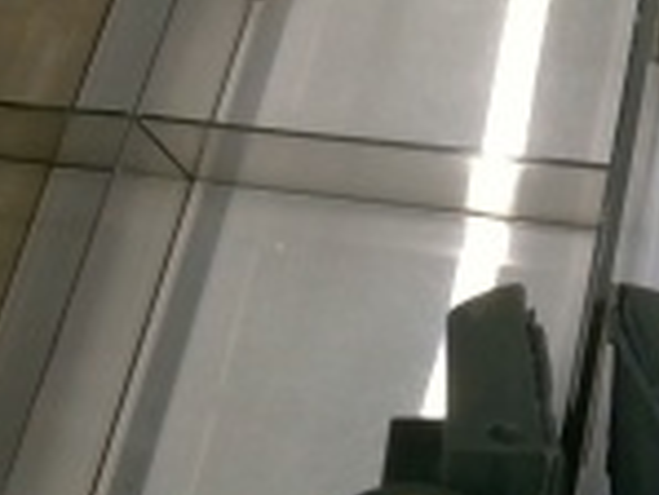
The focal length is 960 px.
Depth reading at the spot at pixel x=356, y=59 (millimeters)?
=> About 151 millimeters.
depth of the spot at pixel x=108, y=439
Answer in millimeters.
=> About 139 millimeters from the camera.
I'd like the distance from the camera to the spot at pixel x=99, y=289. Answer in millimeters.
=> 150 millimeters from the camera.
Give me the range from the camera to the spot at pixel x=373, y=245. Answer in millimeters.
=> Close to 137 millimeters.
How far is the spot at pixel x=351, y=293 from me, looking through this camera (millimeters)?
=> It's roughly 135 millimeters from the lens.
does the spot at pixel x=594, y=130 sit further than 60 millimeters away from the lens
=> yes
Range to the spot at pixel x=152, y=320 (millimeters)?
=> Its depth is about 145 millimeters.
